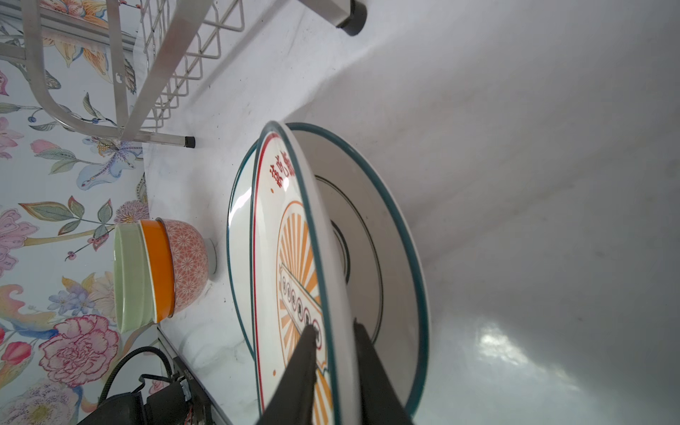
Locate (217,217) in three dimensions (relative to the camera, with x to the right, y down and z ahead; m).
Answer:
(-0.147, 0.020, 0.311)

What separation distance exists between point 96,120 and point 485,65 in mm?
875

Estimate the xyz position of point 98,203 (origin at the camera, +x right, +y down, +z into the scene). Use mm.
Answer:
(-606, 6, 620)

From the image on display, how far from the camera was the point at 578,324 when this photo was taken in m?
0.085

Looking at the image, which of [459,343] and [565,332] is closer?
[565,332]

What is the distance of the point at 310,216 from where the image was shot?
73mm

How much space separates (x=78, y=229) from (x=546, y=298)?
0.869 meters

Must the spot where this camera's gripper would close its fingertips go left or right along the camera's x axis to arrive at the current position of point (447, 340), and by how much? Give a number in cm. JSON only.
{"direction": "right", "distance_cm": 5.8}

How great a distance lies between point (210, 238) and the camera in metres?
0.334

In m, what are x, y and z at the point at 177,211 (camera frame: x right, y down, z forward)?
(-0.289, 0.019, 0.448)

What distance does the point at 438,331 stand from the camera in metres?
0.119

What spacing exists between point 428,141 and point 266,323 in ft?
0.560

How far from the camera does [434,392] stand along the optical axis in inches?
4.86

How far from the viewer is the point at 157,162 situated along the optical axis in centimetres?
53.6

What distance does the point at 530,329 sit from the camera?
9.4cm

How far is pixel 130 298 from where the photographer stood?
0.775 ft

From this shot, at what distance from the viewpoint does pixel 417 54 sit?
114 millimetres

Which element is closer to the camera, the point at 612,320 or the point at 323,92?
the point at 612,320

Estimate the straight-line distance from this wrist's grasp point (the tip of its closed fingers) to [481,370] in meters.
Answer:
0.074

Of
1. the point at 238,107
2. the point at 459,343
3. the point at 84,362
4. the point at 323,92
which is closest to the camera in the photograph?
the point at 459,343

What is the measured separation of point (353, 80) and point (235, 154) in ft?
0.556

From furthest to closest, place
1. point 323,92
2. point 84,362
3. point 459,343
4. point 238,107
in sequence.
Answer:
point 84,362 → point 238,107 → point 323,92 → point 459,343

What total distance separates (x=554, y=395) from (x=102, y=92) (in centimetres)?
95.1

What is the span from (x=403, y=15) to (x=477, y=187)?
0.086m

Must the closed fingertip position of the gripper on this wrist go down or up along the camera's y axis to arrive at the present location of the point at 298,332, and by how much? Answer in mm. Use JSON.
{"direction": "down", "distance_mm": 24}

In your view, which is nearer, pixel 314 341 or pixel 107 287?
pixel 314 341

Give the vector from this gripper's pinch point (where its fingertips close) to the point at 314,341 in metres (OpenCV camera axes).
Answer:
(-0.005, -0.005, -0.012)
